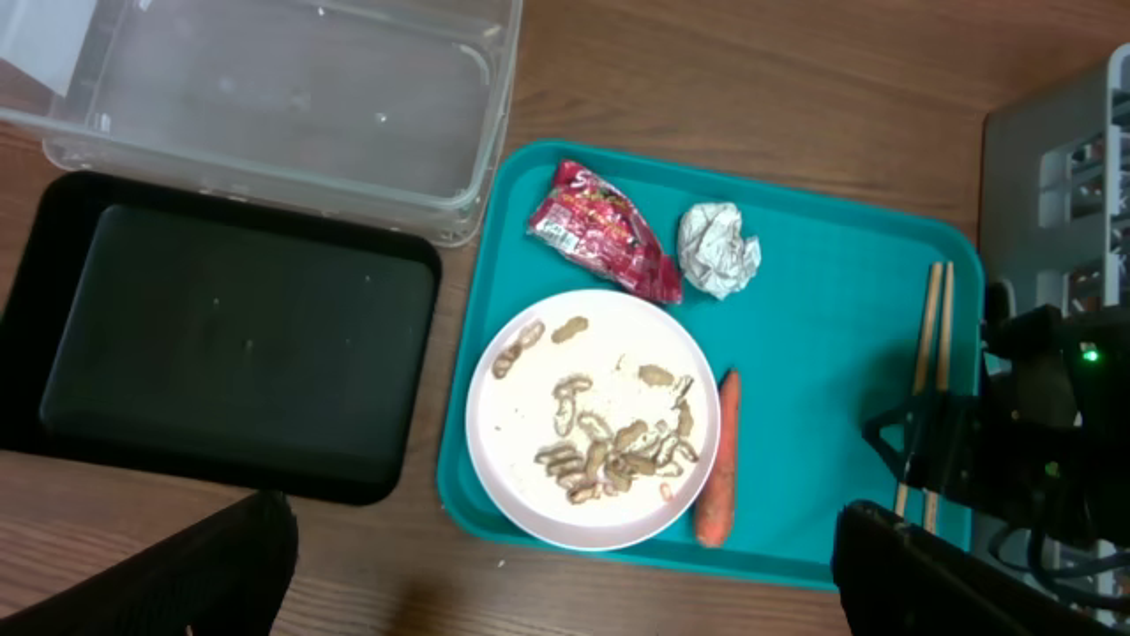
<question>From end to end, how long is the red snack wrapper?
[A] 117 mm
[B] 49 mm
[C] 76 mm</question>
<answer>[A] 117 mm</answer>
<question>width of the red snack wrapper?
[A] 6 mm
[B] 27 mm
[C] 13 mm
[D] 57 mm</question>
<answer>[D] 57 mm</answer>
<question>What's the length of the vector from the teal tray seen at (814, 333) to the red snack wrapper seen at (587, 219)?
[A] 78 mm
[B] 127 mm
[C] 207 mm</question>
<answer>[C] 207 mm</answer>
